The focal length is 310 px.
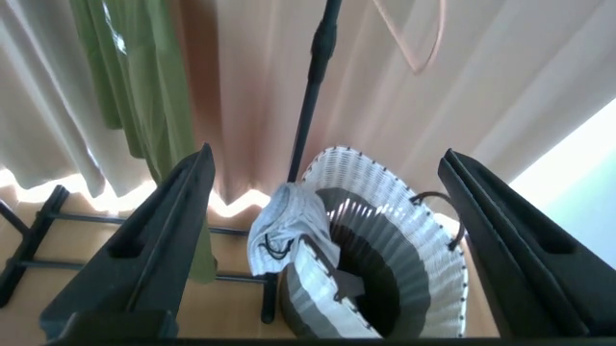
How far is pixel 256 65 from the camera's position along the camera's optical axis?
73.4 centimetres

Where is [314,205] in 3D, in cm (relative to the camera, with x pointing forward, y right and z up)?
(60.3, 1.5, -6.0)

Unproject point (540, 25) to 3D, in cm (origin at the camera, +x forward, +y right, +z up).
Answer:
(62.9, 47.5, 30.2)

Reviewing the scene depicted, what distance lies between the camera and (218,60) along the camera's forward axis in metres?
0.710

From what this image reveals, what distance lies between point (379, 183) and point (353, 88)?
0.862ft

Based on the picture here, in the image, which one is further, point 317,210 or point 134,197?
point 134,197

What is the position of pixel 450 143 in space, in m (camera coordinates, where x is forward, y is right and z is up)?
(0.954, 0.441, 0.092)

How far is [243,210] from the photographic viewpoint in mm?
1098

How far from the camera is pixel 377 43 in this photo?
73.2 cm

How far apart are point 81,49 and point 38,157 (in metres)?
0.401

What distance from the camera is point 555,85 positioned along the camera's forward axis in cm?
73.1

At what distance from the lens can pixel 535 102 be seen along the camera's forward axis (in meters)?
0.780

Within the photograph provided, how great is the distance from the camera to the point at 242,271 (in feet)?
3.238

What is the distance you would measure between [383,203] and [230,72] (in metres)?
0.514

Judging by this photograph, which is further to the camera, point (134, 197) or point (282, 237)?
point (134, 197)

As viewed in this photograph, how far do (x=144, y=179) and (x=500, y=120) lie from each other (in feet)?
3.579

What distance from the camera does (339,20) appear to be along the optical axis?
674 mm

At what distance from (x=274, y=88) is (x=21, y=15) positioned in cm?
50.9

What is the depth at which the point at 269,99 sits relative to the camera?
32.56 inches

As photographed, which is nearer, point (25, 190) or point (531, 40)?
point (531, 40)

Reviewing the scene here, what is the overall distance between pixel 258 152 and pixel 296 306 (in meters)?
0.484
